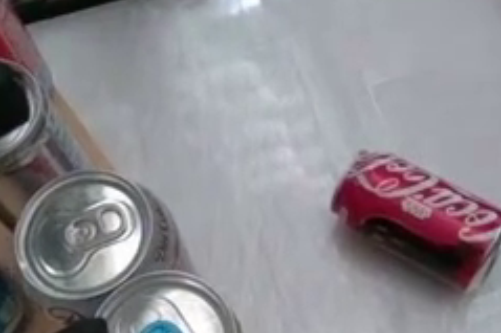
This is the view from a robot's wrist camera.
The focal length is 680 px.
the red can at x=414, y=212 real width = 59 mm
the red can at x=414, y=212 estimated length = 119 mm
